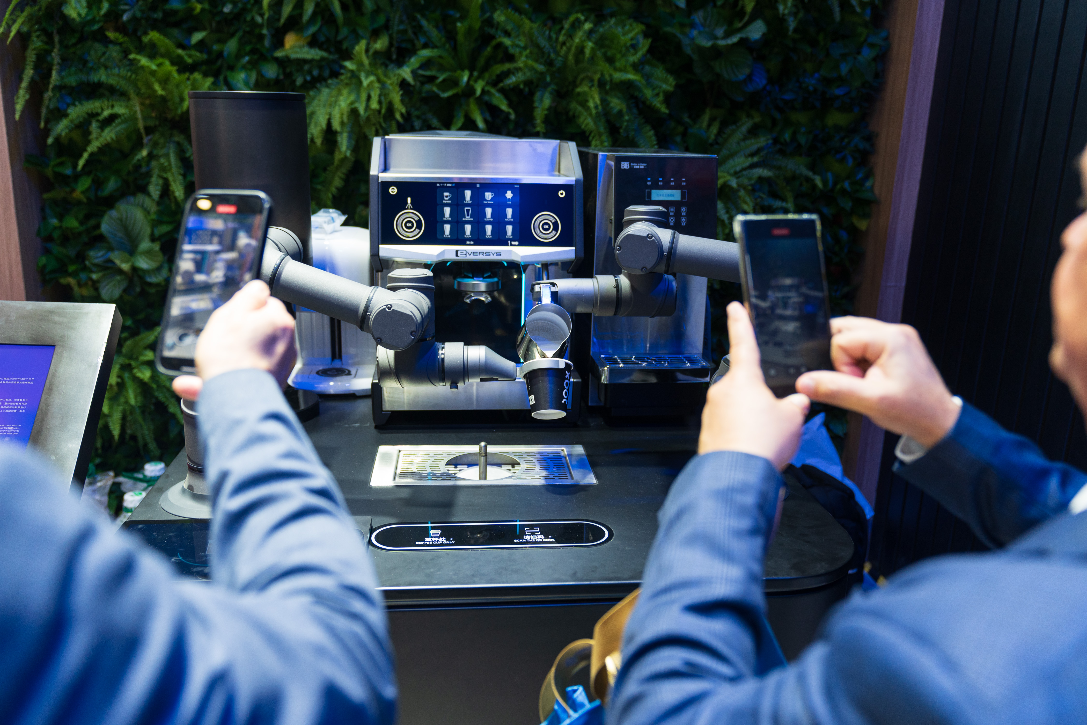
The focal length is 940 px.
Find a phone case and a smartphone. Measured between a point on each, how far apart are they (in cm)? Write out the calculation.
Phone case: at (178, 250), depth ≈ 73.2 cm
Smartphone: at (209, 267), depth ≈ 72.4 cm
Gap in the image plane ≈ 3.0 cm
Depth gap = 73.2 − 72.4 = 0.8 cm
Distance = √(gap in the image plane² + depth gap²) = √(3.0² + 0.8²) = 3.1 cm
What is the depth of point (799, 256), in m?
0.695
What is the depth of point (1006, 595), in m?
0.447
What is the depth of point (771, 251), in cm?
68.6
